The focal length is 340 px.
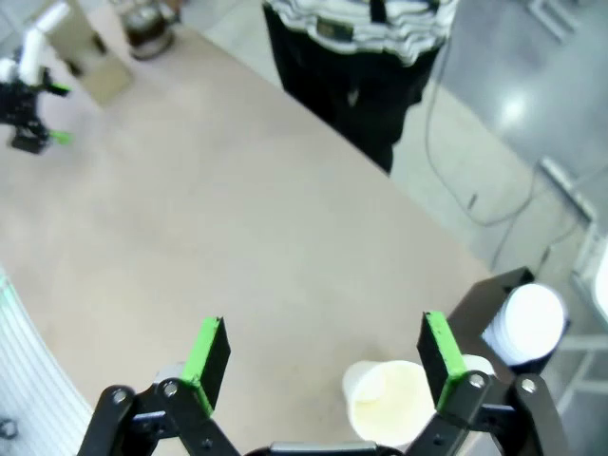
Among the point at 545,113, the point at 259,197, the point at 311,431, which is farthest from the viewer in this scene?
the point at 545,113

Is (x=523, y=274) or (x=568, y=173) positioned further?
(x=568, y=173)

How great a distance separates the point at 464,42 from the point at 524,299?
199.9cm

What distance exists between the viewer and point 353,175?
53.0cm

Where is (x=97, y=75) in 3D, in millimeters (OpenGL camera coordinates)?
(-364, 282, -485)

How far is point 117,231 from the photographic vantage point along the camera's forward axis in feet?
1.629

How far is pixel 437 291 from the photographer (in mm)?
490

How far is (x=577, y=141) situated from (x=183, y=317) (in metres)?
2.279

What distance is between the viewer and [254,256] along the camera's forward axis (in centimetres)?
49.5

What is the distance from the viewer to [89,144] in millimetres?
533

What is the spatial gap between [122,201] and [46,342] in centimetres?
28.0

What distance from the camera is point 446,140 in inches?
60.58

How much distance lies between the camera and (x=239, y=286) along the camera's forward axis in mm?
483

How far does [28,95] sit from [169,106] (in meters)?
0.261

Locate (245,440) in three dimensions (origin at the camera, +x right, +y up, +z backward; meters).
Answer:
(-0.084, -0.291, -0.428)

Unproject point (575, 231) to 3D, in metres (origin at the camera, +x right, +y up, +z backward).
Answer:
(1.461, 0.024, -1.457)

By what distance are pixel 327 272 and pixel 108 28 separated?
28.93 inches

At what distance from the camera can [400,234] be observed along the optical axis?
51.0cm

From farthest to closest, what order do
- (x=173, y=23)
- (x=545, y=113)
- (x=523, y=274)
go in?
(x=545, y=113) > (x=173, y=23) > (x=523, y=274)

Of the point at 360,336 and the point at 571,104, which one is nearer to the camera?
the point at 360,336

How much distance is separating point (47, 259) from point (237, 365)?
380mm

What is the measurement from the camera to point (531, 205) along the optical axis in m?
1.482

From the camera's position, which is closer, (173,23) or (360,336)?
(360,336)
